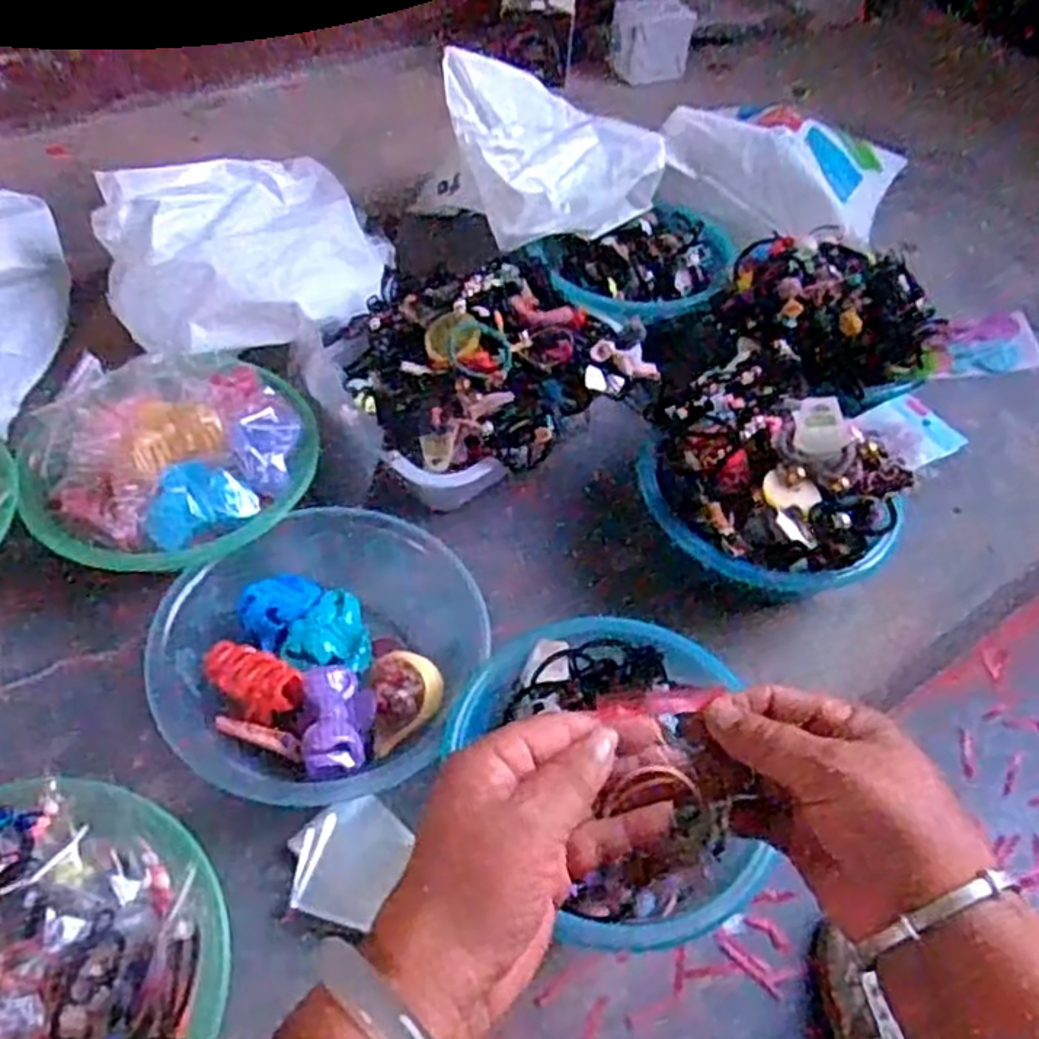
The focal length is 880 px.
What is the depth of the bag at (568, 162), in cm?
97.4
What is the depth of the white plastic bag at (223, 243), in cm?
89.0
